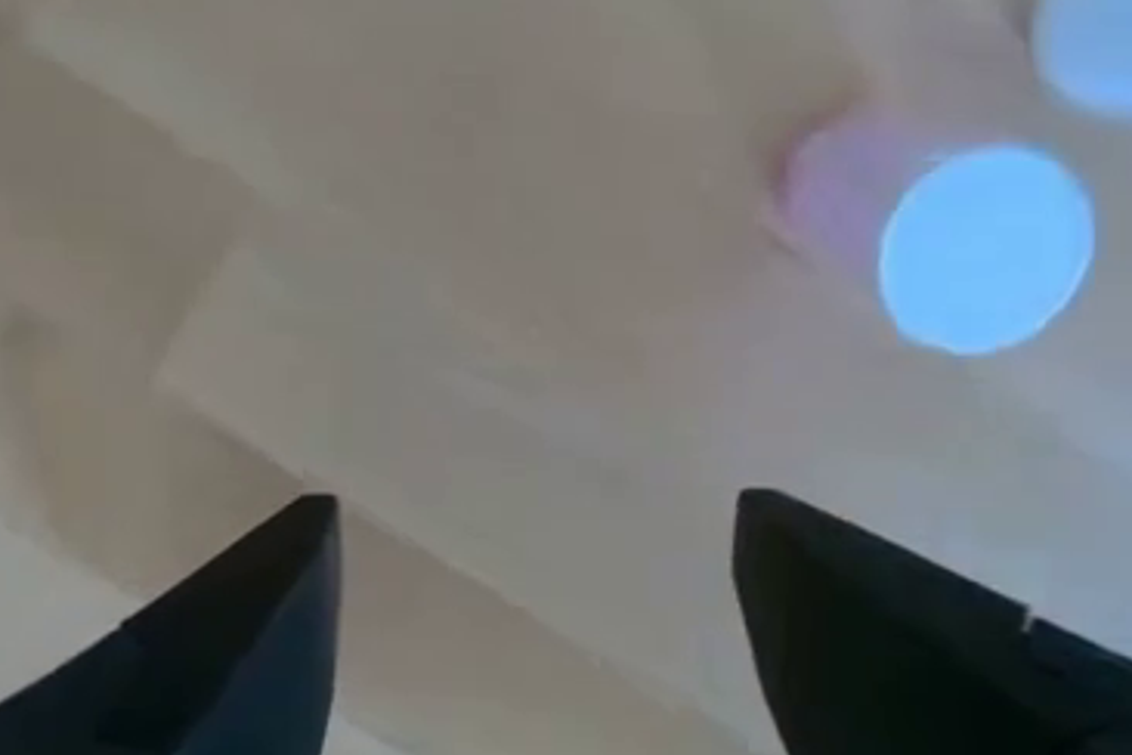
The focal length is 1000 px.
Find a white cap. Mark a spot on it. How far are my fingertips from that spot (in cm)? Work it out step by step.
Where the fingertips would meet: at (546, 533), depth ≈ 10.9 cm
White cap: at (985, 249), depth ≈ 12.8 cm
Forward = object depth - fingertip depth = 12.8 - 10.9 = 1.9 cm
Right of the fingertips ≈ 5.9 cm
Down from the fingertips ≈ -3.3 cm
Total distance = √(forward² + right² + down²) = √(1.9² + 5.9² + (-3.3)²) = 7.0 cm
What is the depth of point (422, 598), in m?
0.224
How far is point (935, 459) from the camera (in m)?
0.203
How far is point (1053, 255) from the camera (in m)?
0.128
